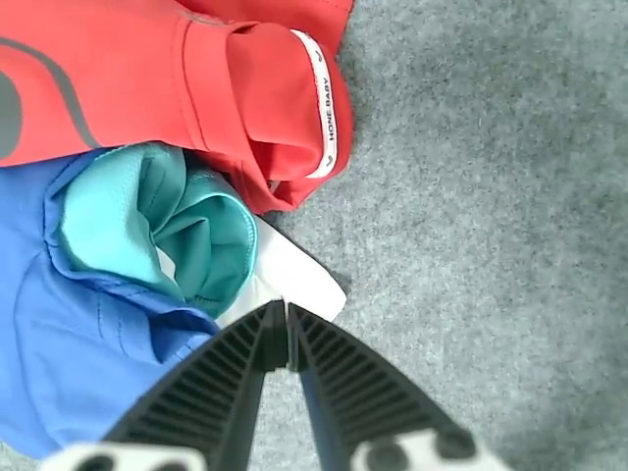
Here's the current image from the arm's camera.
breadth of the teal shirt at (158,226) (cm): 8.6
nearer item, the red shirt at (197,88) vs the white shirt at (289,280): red shirt
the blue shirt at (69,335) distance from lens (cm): 16.7
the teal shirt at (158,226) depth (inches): 7.5
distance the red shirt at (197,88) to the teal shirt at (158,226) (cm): 6.4
